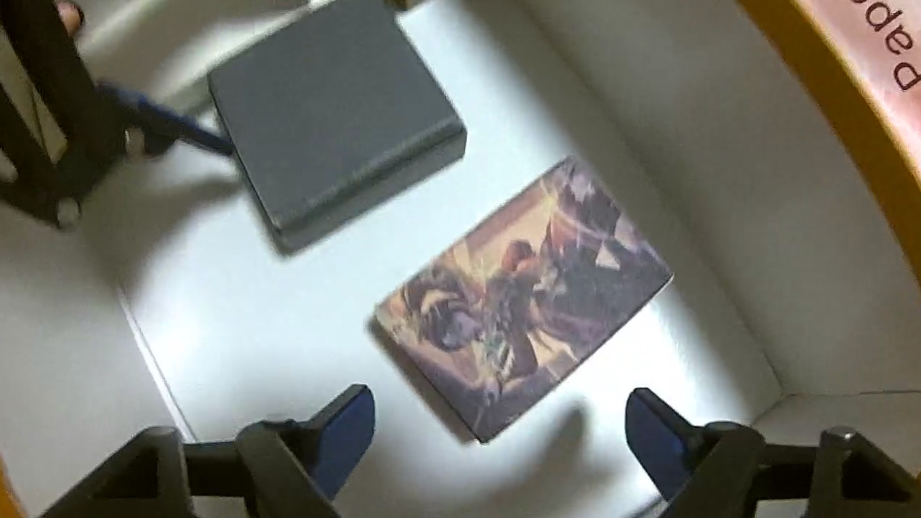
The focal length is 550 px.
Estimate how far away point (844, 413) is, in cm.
15.1
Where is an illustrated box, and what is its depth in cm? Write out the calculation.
Position in the image: (523, 291)
Endpoints: (425, 380), (625, 213)
Size in the image = √((625 − 425)² + (380 − 213)²) = 261 px
True size ≈ 8.7 cm
Distance from the camera = focal length × true size / size in the image = 550 × 8.7 / 261 = 18.3 cm
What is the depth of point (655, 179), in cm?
20.6
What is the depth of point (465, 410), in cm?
16.5
